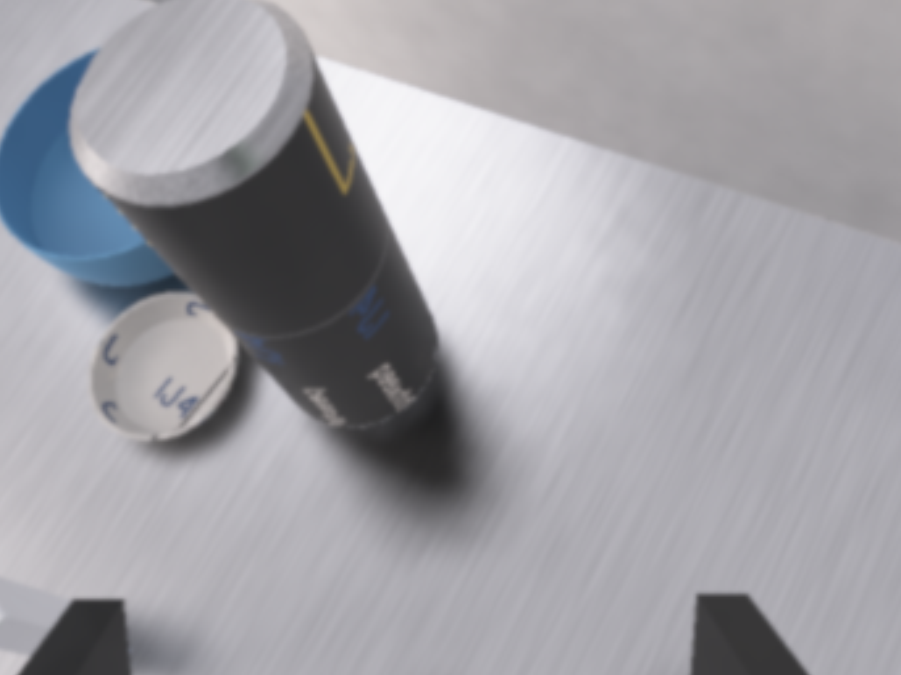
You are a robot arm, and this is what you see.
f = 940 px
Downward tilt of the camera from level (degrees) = 62
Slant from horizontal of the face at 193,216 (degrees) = 90
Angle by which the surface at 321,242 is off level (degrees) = 90
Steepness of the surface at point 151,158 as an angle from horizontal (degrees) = 0
